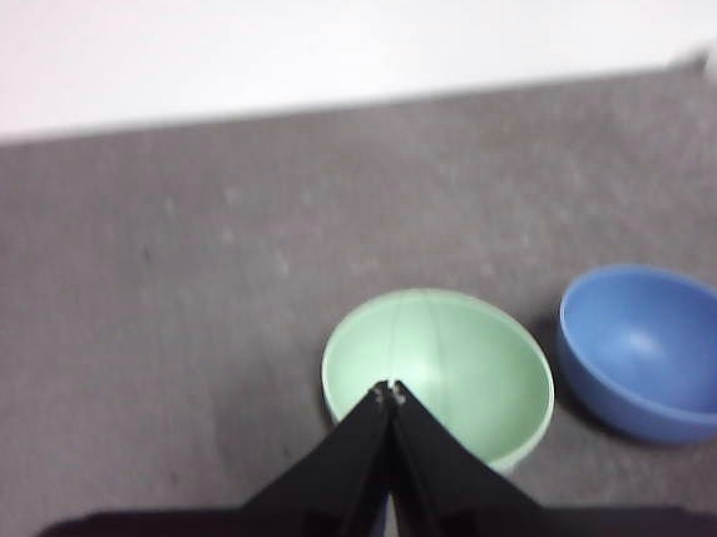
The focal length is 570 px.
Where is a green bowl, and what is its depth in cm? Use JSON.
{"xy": [470, 362], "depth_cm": 43.3}
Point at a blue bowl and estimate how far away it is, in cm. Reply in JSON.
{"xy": [662, 356], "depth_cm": 47.1}
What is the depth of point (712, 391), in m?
0.43
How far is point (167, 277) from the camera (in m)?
0.53
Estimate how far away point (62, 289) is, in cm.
50.8
